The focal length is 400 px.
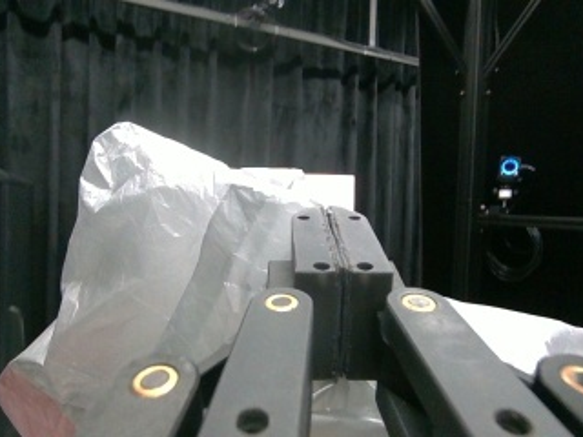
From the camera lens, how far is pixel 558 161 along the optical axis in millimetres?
1337

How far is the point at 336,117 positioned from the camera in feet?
7.92

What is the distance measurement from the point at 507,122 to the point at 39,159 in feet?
6.63

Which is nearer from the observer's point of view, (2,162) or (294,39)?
(2,162)

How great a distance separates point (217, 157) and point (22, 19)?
3.492ft

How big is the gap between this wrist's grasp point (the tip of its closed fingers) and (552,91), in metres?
1.60

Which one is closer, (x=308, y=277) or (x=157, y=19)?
(x=308, y=277)

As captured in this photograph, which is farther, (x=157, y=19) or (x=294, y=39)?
(x=294, y=39)

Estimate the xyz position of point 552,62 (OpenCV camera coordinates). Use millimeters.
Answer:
(904, -539, 1369)

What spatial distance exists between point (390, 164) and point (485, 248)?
1118mm

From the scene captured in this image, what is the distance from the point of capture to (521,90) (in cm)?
146.5

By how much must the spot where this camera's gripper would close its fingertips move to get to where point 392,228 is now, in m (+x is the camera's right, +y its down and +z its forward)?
(0.661, 0.059, 2.516)

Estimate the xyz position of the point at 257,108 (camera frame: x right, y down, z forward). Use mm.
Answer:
(-189, -616, 2209)

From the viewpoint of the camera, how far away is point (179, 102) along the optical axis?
2.04 meters

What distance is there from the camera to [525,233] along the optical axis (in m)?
1.45

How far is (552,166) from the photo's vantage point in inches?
53.27

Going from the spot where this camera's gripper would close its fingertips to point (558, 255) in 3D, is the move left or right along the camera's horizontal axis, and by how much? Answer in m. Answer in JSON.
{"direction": "right", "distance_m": 0.892}

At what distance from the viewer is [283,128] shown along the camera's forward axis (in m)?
2.28

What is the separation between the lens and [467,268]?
1.56 metres

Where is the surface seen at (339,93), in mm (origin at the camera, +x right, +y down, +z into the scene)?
(294, -762, 2418)

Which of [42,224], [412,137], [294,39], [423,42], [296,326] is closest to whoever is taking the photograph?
[296,326]

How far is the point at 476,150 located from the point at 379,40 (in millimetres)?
1274

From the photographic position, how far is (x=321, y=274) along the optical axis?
0.08 m

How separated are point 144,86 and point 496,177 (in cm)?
166.8

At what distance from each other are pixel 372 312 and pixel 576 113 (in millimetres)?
1555

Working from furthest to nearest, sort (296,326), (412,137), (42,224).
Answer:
(412,137) > (42,224) > (296,326)

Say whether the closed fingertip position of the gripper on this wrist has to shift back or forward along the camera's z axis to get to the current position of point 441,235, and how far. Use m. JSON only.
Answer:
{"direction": "forward", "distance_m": 1.497}
